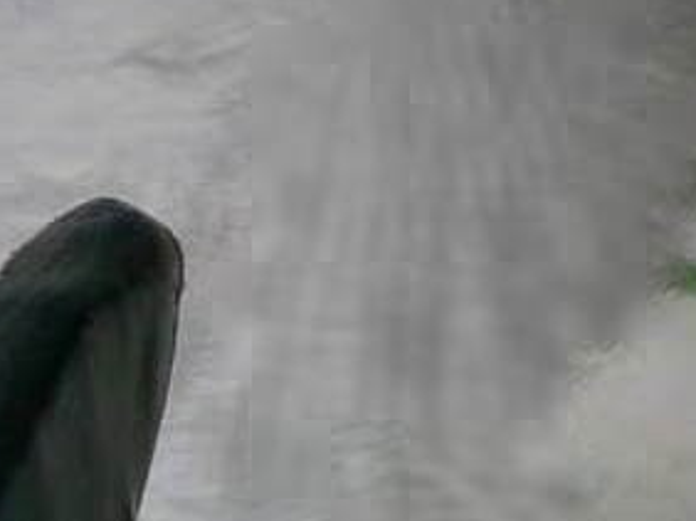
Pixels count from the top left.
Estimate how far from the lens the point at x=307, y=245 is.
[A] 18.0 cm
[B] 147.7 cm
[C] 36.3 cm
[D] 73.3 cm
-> D
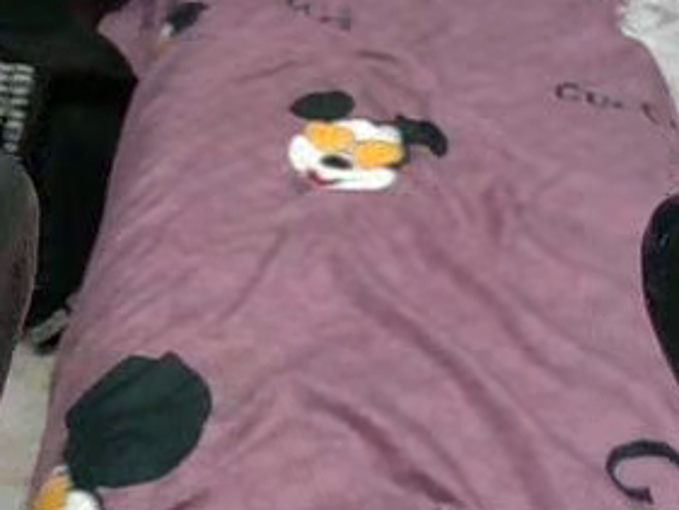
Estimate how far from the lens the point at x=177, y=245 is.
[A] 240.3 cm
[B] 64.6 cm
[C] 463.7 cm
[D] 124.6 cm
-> B
